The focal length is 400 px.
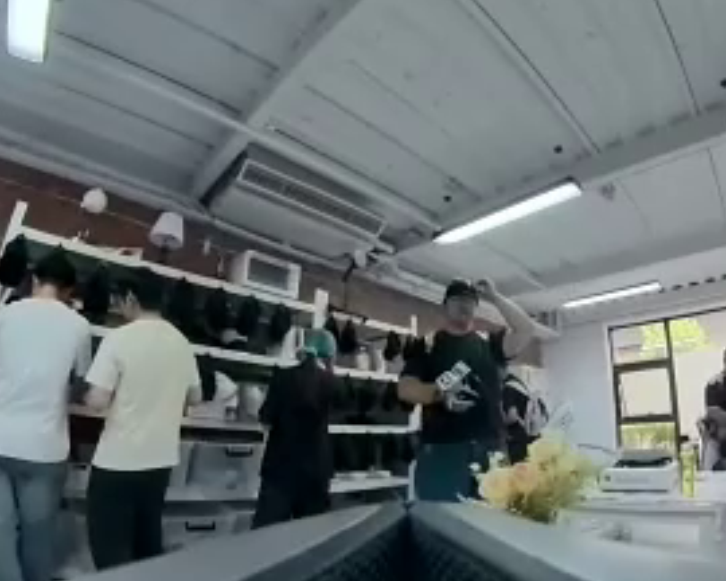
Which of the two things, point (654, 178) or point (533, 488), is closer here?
point (533, 488)

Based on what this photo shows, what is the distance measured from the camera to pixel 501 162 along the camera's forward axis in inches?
119.09

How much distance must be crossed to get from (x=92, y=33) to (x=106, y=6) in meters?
0.240

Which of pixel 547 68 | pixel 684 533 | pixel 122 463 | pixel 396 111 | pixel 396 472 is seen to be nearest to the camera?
pixel 684 533

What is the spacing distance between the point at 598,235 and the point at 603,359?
7.458 ft

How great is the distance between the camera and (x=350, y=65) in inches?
89.42

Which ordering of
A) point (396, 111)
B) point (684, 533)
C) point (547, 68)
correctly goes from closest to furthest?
point (684, 533)
point (547, 68)
point (396, 111)

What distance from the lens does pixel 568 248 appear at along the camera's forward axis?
172.69 inches

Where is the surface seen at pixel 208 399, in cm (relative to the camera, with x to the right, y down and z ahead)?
(-95.2, 65.6, 237.9)

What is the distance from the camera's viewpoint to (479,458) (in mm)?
1881

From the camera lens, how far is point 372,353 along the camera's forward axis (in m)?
3.517

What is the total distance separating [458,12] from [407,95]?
2.207 feet

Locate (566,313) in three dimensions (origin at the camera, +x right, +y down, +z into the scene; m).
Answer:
(3.096, 0.336, 5.703)

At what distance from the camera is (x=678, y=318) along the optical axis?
484.2 cm

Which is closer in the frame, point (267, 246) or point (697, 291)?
point (267, 246)

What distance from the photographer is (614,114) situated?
235.1 cm

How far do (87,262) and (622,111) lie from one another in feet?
11.573

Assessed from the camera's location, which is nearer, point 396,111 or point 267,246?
point 396,111

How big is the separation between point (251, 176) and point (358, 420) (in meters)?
2.083

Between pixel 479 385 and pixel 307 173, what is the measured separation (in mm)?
2094

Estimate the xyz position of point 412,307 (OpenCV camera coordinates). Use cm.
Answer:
(59.6, 21.0, 484.5)

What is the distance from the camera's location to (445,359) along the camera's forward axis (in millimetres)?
2066

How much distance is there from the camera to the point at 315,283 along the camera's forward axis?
4036 mm
